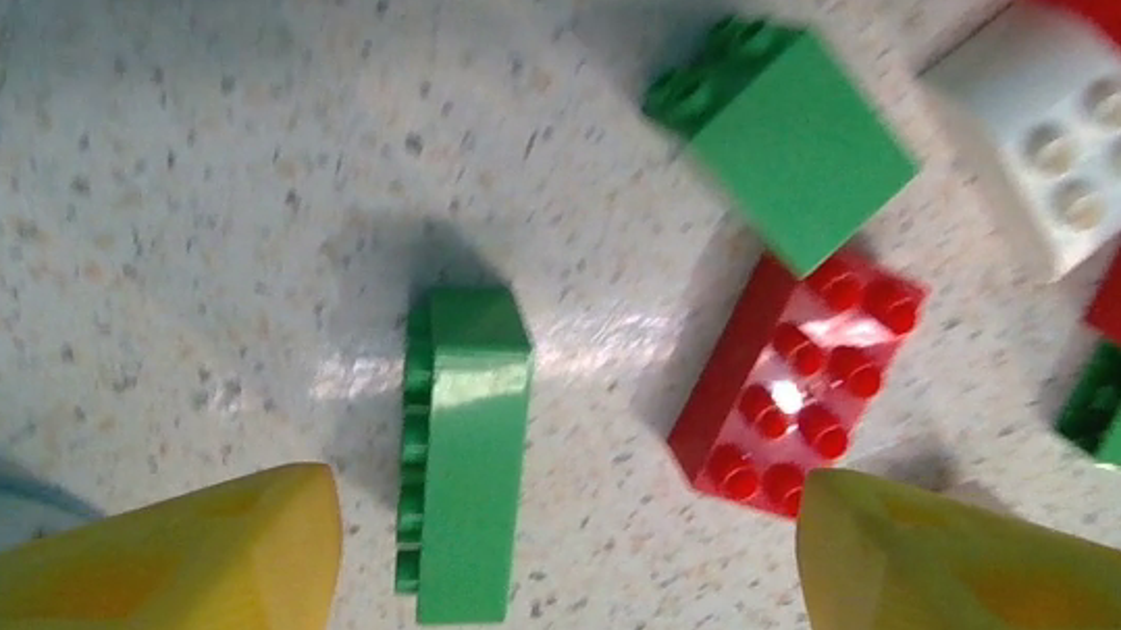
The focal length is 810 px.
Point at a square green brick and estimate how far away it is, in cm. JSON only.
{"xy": [795, 140], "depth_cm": 15.1}
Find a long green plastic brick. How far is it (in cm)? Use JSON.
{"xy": [466, 454], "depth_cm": 15.8}
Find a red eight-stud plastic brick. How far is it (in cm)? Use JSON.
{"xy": [799, 379], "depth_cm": 18.1}
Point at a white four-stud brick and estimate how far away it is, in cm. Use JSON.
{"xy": [1055, 140], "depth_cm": 17.2}
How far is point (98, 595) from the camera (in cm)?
7.0
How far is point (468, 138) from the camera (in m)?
0.173
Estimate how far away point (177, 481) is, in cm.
18.2
